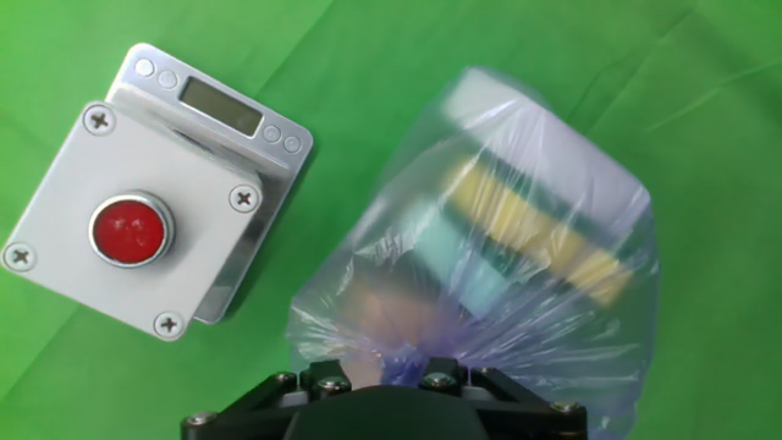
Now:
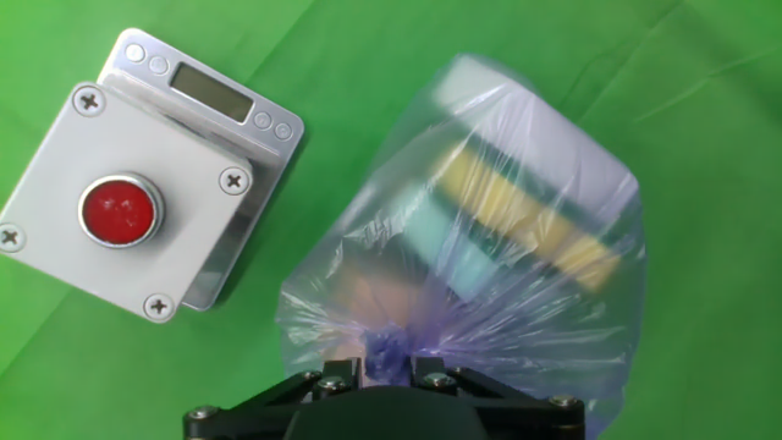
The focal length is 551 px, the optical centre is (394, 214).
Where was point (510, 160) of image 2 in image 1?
[522, 176]
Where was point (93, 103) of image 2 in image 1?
[103, 122]
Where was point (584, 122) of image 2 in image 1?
[595, 133]
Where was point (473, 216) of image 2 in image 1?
[485, 233]
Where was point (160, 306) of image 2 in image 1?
[170, 324]
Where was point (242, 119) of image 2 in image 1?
[251, 132]
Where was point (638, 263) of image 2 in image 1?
[651, 278]
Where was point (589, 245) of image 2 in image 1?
[602, 260]
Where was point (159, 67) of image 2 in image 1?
[168, 82]
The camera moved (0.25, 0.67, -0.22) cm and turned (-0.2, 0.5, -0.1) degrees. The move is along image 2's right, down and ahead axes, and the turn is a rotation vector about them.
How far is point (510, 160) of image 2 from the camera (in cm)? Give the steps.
Same point in image 1: (522, 176)
Lens distortion: small
Corrected for the turn = (522, 176) rotated by (0.2, -0.5, 0.1) degrees = (517, 174)
Parallax in y = 174 − 160 = 14 px
Pixels from centre = 174 − 214 = -40 px
Depth = (focal length × move down − pixels from centre × move ahead) ÷ parallax = (551 × 0.67 − (-40) × (-0.22)) ÷ 14 = (369.17 − 8.8) ÷ 14 = 360.37 ÷ 14 = 25.7 cm
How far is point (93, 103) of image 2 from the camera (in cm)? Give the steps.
Same point in image 1: (103, 122)
Lens distortion: small
Corrected for the turn = (103, 122) rotated by (0.2, -0.5, 0.1) degrees = (97, 119)
Parallax in y = 119 − 103 = 16 px
Pixels from centre = 119 − 214 = -95 px
Depth = (focal length × move down − pixels from centre × move ahead) ÷ parallax = (551 × 0.67 − (-95) × (-0.22)) ÷ 16 = (369.17 − 20.9) ÷ 16 = 348.27 ÷ 16 = 21.8 cm
